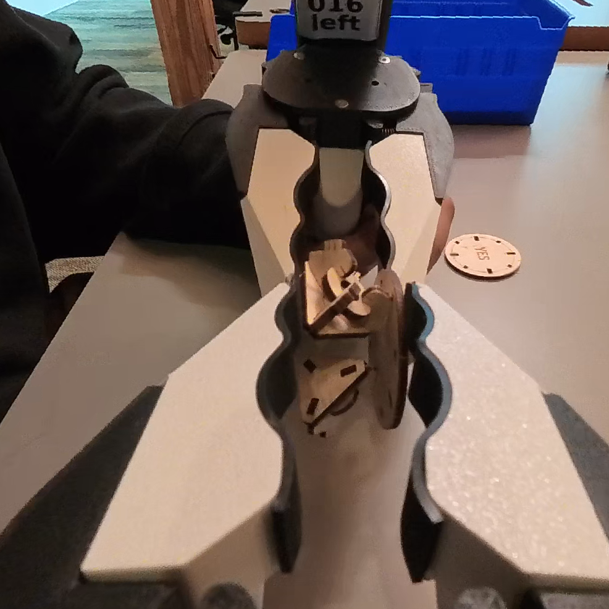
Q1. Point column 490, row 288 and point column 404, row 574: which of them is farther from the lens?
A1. I'd go with point column 490, row 288.

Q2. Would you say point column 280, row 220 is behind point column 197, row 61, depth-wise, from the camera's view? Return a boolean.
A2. false

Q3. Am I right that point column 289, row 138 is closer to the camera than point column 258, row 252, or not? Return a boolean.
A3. false

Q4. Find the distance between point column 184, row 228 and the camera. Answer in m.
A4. The camera is 0.368 m from point column 184, row 228.

